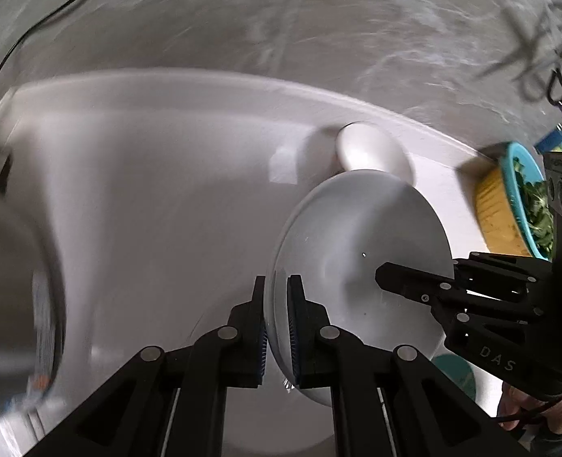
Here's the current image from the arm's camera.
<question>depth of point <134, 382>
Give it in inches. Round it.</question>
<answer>Its depth is about 2 inches.</answer>
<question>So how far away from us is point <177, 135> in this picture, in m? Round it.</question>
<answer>Its depth is about 0.30 meters.</answer>
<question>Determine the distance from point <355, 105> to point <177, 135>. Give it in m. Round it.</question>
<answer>I get 0.26 meters.</answer>
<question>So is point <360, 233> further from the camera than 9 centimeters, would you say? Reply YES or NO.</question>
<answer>YES</answer>
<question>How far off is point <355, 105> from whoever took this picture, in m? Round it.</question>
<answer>0.33 meters, roughly.</answer>
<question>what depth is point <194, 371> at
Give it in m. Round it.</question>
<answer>Maybe 0.06 meters.</answer>
